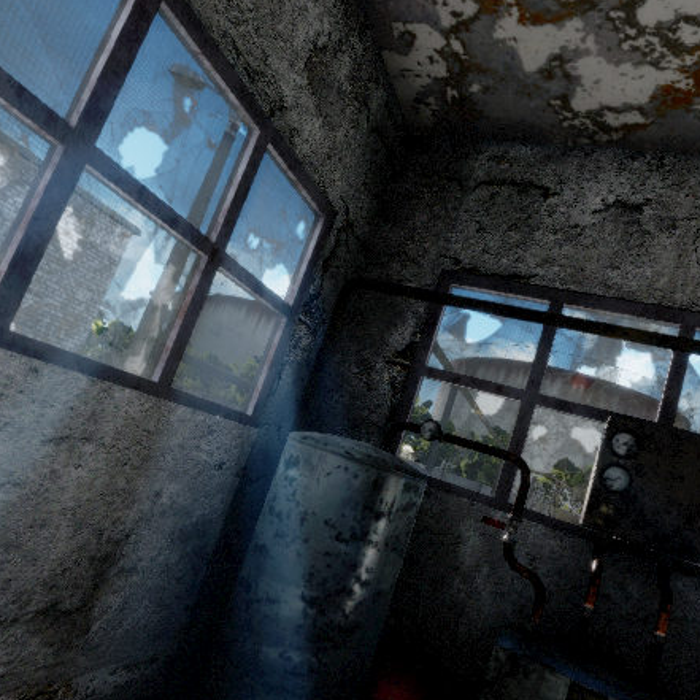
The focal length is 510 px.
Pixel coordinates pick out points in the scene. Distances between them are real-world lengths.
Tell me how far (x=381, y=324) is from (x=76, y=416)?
3629 mm

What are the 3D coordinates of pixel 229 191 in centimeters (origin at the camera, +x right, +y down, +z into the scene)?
(-98, -129, 431)

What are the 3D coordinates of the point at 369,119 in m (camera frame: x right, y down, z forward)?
(0.23, -2.57, 5.85)

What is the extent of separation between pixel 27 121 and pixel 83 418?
1.75 meters

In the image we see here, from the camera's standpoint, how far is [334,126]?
5.27 meters

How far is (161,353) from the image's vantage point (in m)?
4.04

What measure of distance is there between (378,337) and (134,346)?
6.55 m

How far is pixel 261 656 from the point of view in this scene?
13.2ft

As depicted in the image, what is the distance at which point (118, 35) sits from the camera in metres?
3.17

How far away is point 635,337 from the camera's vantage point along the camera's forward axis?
14.7 ft

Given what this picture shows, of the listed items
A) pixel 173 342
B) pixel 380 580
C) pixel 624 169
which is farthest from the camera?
pixel 624 169

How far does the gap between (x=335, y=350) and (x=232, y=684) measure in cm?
363

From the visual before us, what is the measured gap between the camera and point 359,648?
4202 millimetres

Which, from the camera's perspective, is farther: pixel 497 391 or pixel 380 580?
pixel 497 391

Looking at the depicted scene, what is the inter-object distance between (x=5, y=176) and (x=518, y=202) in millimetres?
26800

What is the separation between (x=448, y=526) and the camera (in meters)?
5.18

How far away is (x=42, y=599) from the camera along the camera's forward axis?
3421 mm

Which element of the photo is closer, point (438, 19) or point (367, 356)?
point (438, 19)

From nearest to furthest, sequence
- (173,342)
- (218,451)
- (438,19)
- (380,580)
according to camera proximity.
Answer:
(173,342)
(380,580)
(218,451)
(438,19)

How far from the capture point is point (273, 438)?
552 cm

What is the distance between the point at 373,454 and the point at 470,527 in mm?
1533

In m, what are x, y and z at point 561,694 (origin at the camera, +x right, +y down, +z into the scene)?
(1.57, 2.56, 3.55)

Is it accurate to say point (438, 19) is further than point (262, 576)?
Yes
